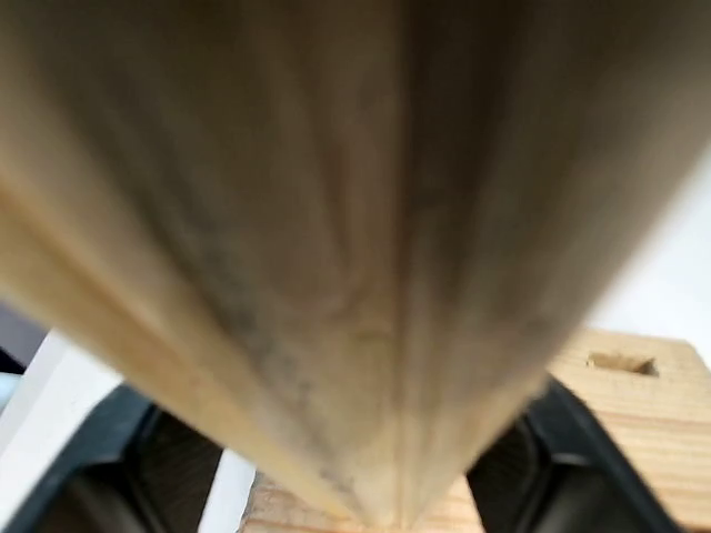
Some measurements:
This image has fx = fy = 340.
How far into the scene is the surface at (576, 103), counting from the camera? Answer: Around 6.1 cm
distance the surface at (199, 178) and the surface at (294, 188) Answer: Around 1.5 cm
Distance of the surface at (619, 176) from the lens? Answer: Around 6.0 cm
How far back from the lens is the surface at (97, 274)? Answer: Around 6.1 cm
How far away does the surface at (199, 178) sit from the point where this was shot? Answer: Around 5.0 cm
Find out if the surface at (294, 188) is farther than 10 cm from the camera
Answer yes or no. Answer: No
